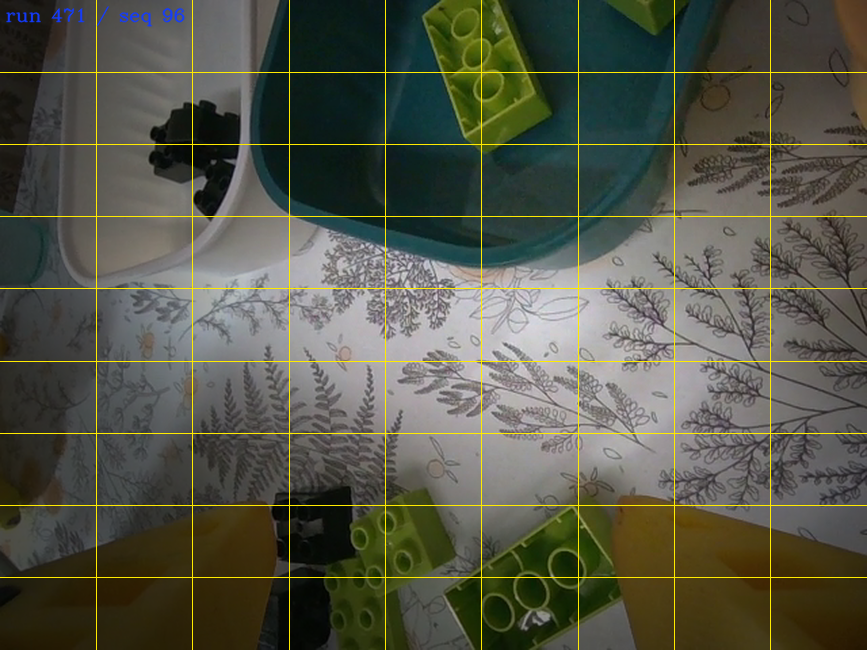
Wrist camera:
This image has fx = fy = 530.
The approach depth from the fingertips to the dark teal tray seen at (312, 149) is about 17.3 centimeters.
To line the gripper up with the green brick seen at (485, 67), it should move 1.9 centimeters right and 7.6 centimeters up.
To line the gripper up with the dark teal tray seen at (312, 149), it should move 5.5 centimeters left and 4.3 centimeters up.
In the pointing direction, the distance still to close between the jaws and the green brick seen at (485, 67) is 16.1 centimeters.
